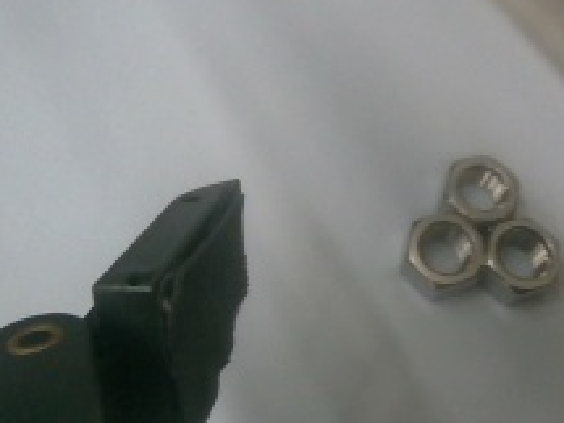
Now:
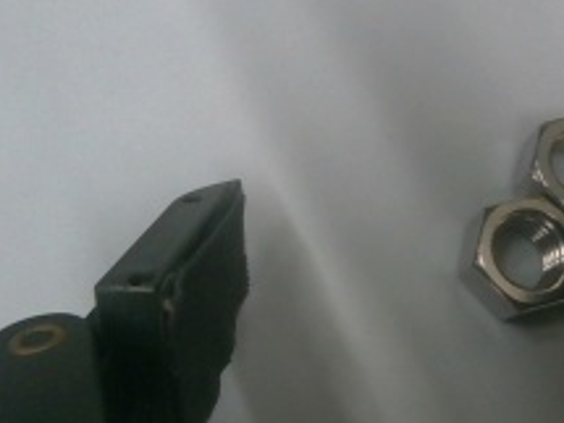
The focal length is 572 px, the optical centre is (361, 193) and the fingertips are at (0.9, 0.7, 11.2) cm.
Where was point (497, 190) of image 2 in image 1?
[424, 211]
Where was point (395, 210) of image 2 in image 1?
[352, 228]
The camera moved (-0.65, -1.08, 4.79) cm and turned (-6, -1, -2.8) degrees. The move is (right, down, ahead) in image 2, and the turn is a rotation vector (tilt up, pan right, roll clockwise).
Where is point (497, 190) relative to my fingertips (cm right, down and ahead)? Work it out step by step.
Same point in image 1: (424, 211)
Lens distortion: small
Corrected for the turn = (424, 211) rotated by (6, 1, 2.8) degrees = (435, 154)
Parallax in x = 435 - 497 = -62 px
Pixels from centre = 435 - 361 = 74 px
Depth = (focal length × move right - pixels from centre × move ahead) / parallax = (572 × (-0.65) - 74 × 4.79) / (-62) = (-371.8 - 354.46) / (-62) = -726.26 / (-62) = 11.7 cm
Right of the camera = (x - centre x) × depth / focal length = (497 - 361) × 11.7 / 572 = 2.8 cm
Down from the camera = (y - centre y) × depth / focal length = (190 - 193) × 11.7 / 572 = -0.1 cm
Offset = (right, down, depth) - fingertips = (2.8, -0.1, 11.7) - (0.9, 0.7, 11.2) = (1.9, -0.8, 0.5) cm
Between the fingers? maybe
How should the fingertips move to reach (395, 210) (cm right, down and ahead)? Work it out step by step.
Same point in image 1: (352, 228)
Lens distortion: small
Corrected for the turn = (352, 228) rotated by (6, 1, 2.8) degrees = (362, 168)
Parallax in y = 168 - 210 = -42 px
Pixels from centre = 168 - 193 = -25 px
Depth = (focal length × move down - pixels from centre × move ahead) / parallax = (572 × (-1.08) - (-25) × 4.79) / (-42) = (-617.76 - (-119.75)) / (-42) = -498.01 / (-42) = 11.9 cm
Right of the camera = (x - centre x) × depth / focal length = (395 - 361) × 11.9 / 572 = 0.7 cm
Down from the camera = (y - centre y) × depth / focal length = (210 - 193) × 11.9 / 572 = 0.4 cm
Offset = (right, down, depth) - fingertips = (0.7, 0.4, 11.9) - (0.9, 0.7, 11.2) = (-0.2, -0.3, 0.7) cm
Between the fingers? maybe
